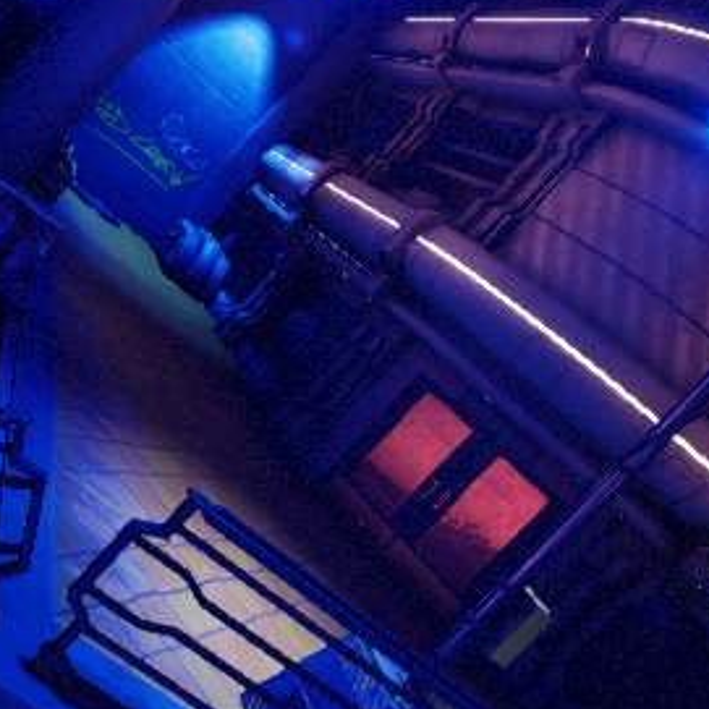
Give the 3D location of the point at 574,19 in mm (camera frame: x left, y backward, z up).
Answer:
(-3716, -15025, 5896)

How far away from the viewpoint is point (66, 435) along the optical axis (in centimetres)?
792

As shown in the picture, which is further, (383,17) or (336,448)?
(383,17)

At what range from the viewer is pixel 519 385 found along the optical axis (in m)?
12.9

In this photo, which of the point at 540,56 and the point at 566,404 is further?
the point at 540,56

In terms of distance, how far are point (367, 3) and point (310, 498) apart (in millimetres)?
14271

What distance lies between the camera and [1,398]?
7.33 metres

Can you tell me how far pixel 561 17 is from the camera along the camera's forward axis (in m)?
15.4

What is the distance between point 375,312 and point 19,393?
27.8 ft

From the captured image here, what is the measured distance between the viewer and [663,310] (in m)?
13.2

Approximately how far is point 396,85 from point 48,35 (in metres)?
10.8

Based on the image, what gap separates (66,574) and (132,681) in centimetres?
88

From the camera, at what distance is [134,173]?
22.1 metres

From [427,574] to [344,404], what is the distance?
9.18 ft

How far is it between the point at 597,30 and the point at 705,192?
122 inches

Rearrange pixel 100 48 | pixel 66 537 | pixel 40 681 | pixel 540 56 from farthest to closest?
pixel 540 56, pixel 100 48, pixel 66 537, pixel 40 681

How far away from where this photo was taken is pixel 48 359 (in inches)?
353

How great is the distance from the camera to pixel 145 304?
621 inches

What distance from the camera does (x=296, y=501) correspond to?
42.9 ft

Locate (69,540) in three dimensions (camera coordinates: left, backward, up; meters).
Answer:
(2.22, -6.44, -1.42)

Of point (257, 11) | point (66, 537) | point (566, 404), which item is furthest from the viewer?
point (257, 11)

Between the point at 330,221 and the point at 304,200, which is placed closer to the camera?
the point at 330,221

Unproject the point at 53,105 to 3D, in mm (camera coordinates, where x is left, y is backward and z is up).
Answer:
(5441, -14028, 4500)
